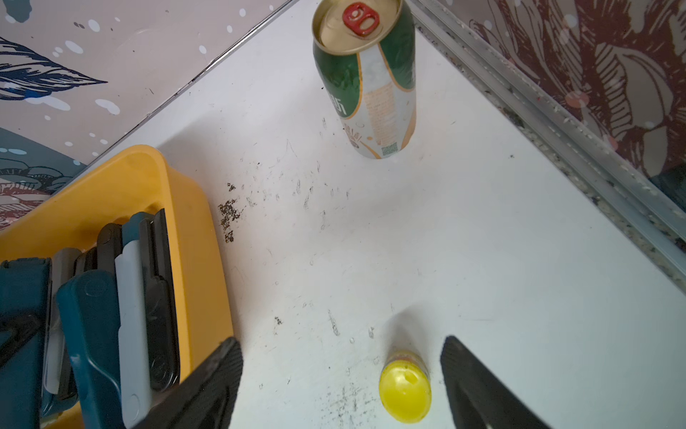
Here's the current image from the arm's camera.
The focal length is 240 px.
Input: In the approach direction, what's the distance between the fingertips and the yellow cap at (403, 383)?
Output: About 3.1cm
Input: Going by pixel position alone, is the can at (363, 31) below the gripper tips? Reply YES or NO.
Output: NO
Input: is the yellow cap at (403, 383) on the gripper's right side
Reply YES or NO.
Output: YES
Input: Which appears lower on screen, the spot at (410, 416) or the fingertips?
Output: The spot at (410, 416)
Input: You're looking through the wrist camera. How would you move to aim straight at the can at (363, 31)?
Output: Right 1.0cm, then up 11.1cm
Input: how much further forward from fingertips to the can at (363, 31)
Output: About 10.0cm
